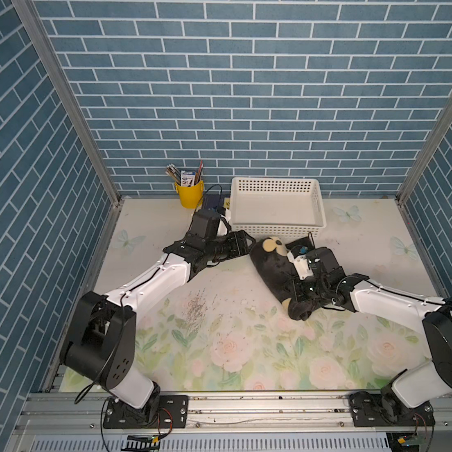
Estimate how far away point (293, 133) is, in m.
1.045
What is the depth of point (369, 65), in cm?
87.2
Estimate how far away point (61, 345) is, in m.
0.903
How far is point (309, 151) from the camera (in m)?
1.097
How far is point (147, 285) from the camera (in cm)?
52.5
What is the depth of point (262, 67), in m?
0.872
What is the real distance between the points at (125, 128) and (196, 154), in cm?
25.3
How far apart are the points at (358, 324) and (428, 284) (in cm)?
30.1
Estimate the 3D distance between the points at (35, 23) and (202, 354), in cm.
96.7
